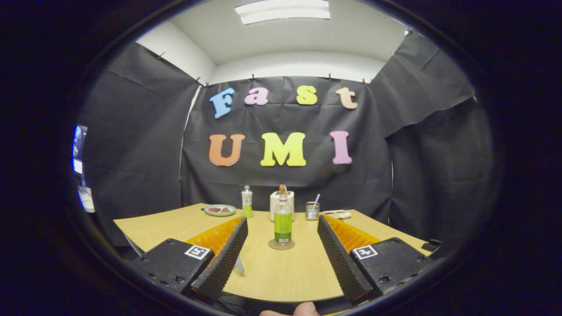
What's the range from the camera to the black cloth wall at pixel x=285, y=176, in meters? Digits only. 1.012
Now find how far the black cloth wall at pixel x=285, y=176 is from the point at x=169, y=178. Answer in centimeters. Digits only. 99.7
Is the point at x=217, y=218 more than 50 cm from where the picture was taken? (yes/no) Yes.
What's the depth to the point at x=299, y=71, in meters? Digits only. 1.356
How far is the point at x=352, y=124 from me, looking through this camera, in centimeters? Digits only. 101.6
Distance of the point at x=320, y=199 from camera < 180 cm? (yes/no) Yes.
